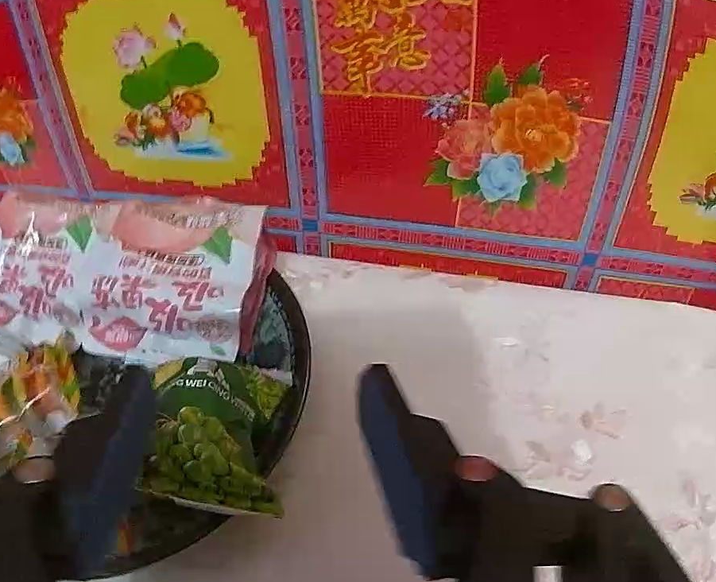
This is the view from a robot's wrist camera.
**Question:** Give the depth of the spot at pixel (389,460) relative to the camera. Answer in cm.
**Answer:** 9.5

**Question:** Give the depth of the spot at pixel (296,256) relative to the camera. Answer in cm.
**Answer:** 24.3

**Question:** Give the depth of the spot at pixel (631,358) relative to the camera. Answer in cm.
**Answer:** 19.0

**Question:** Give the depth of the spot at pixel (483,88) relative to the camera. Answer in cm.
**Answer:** 18.3

